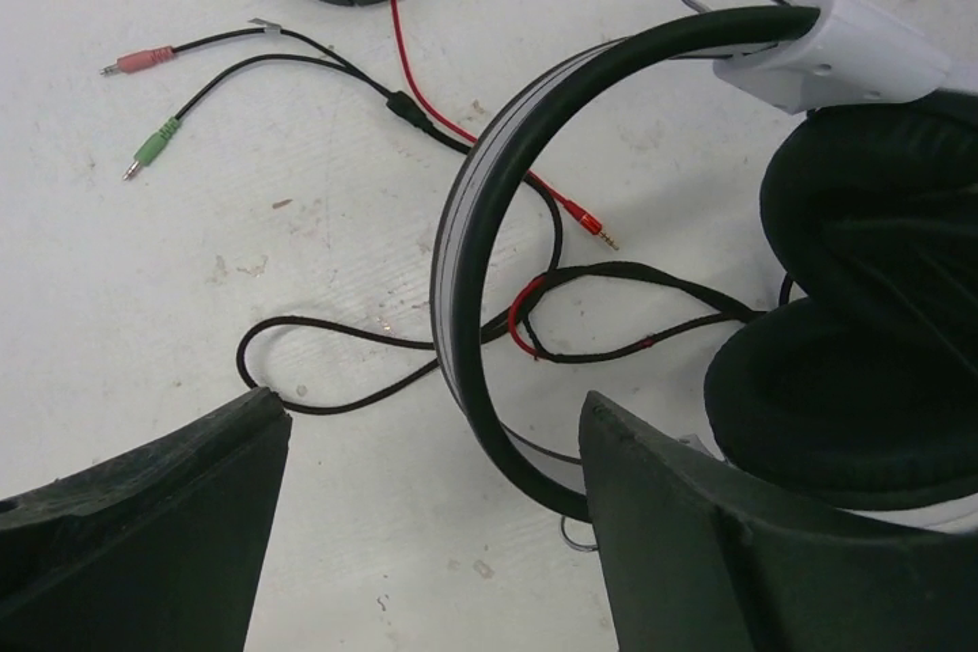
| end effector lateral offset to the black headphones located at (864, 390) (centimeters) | right: 14.8 |
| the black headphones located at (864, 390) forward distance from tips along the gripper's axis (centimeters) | 3.1 |
